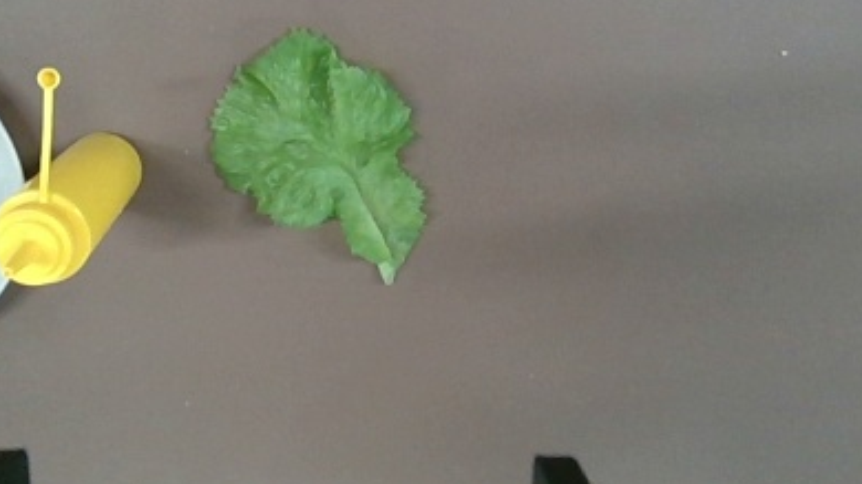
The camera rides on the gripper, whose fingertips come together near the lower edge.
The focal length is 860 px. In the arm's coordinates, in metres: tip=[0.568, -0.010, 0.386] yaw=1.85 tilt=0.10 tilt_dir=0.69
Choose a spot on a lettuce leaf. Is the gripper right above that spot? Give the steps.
Lettuce leaf: pixel (312, 129)
Spot straight below the gripper: (296, 134)
Gap right in the image ≈ 0.010 m
Gap up in the image ≈ 0.003 m
Image right, in the arm's axes = (cos(yaw), sin(yaw)) = (cos(1.85), sin(1.85)) = (-0.276, 0.961)
Image up, in the arm's axes = (-sin(yaw), cos(yaw)) = (-0.961, -0.276)
Move = gap right × image right + gap up × image up = 0.010 × (-0.276, 0.961) + 0.003 × (-0.961, -0.276) = (-0.006, 0.009) m
New position = tip + move = (0.568, -0.010) + (-0.006, 0.009) = (0.562, -0.001) m
Distance to move = √((-0.006)² + 0.009²) = 0.011 m
Lined up (within 0.02 m)? 0.011 < 0.02, so yes
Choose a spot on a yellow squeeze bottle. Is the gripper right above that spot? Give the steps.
Yellow squeeze bottle: pixel (47, 228)
Spot straight below the gripper: (296, 134)
Gap right in the image ≈ -0.114 m
Gap up in the image ≈ -0.017 m
Image right, in the arm's axes = (cos(yaw), sin(yaw)) = (cos(1.85), sin(1.85)) = (-0.276, 0.961)
Image up, in the arm's axes = (-sin(yaw), cos(yaw)) = (-0.961, -0.276)
Move = gap right × image right + gap up × image up = -0.114 × (-0.276, 0.961) + (-0.017) × (-0.961, -0.276) = (0.048, -0.105) m
New position = tip + move = (0.568, -0.010) + (0.048, -0.105) = (0.616, -0.115) m
Distance to move = √(0.048² + (-0.105)²) = 0.115 m
Lined up (within 0.02 m)? 0.115 ≥ 0.02, so no
